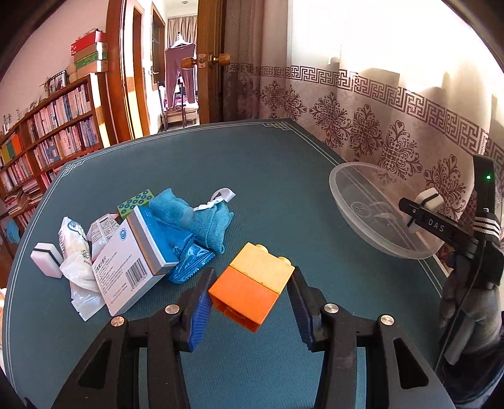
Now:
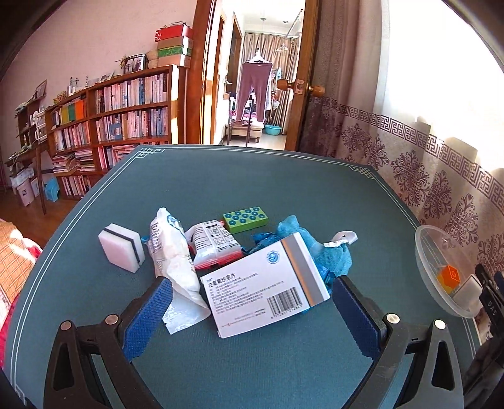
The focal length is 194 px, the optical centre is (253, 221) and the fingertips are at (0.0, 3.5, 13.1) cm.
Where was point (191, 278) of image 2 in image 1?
[83, 270]
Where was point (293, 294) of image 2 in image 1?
[139, 265]
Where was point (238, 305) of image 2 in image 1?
[112, 284]
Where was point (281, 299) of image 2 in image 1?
[133, 271]
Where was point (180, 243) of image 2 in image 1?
[77, 243]
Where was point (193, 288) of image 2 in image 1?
[87, 277]
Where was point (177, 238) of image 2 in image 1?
[74, 239]
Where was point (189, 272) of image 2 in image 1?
[82, 265]
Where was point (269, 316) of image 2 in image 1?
[130, 289]
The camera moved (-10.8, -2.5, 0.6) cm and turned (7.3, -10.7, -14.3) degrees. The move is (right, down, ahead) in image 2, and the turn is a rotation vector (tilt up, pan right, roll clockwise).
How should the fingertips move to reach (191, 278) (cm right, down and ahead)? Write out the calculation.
Match in image 1: (83, 270)
Lens distortion: too large to triangulate
Depth by eye ≈ 16.7 cm
Right of the camera ≈ -5.8 cm
Down from the camera ≈ 5.3 cm
From the fingertips = (right, down, depth) − fingertips = (-5.8, 5.3, 16.7) − (0.0, 3.5, 13.1) = (-5.8, 1.8, 3.6) cm
Would closing now pinch that exact spot? no
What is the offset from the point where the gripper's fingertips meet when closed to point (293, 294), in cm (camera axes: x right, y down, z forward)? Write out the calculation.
Match in image 1: (139, 265)
Lens distortion: too large to triangulate
Depth by eye ≈ 14.4 cm
Right of the camera ≈ 3.2 cm
Down from the camera ≈ 5.9 cm
From the fingertips = (right, down, depth) − fingertips = (3.2, 5.9, 14.4) − (0.0, 3.5, 13.1) = (3.2, 2.4, 1.3) cm
Would closing now pinch that exact spot? no
